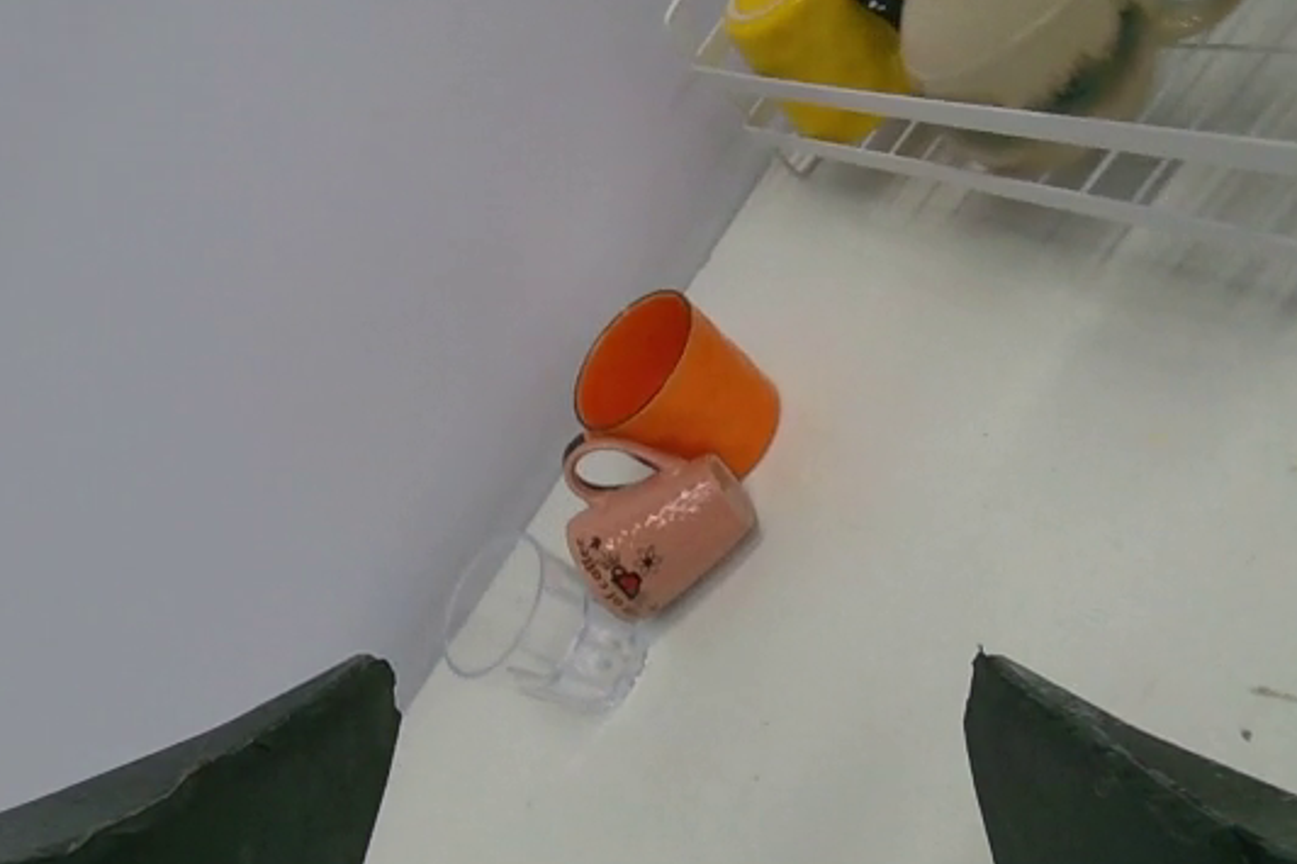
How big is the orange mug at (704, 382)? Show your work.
Physical span: about 11.3 cm
Endpoints: (590, 351), (777, 403)
Span in the image = sqrt((777 - 590)^2 + (403 - 351)^2) = 194 px
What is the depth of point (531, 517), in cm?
71.7
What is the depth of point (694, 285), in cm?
67.0
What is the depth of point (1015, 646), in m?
0.39
